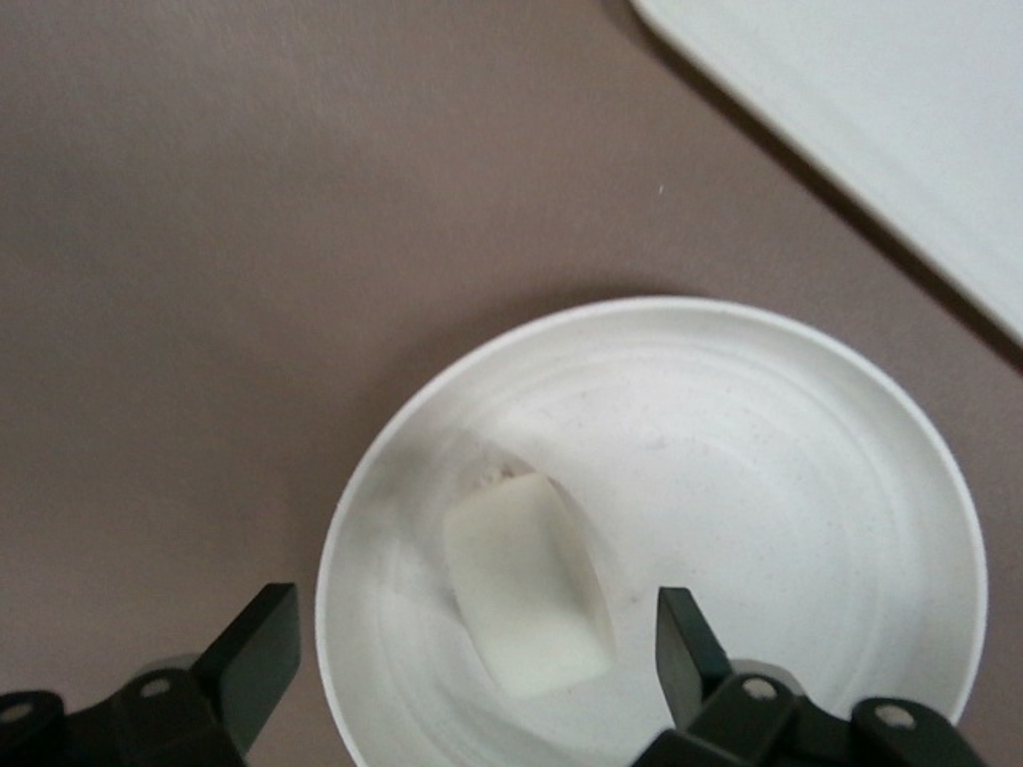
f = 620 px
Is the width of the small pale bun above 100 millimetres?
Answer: nope
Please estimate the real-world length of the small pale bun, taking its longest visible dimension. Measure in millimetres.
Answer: 57
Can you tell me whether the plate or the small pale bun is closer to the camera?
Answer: small pale bun
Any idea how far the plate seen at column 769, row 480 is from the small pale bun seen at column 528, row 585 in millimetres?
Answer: 88
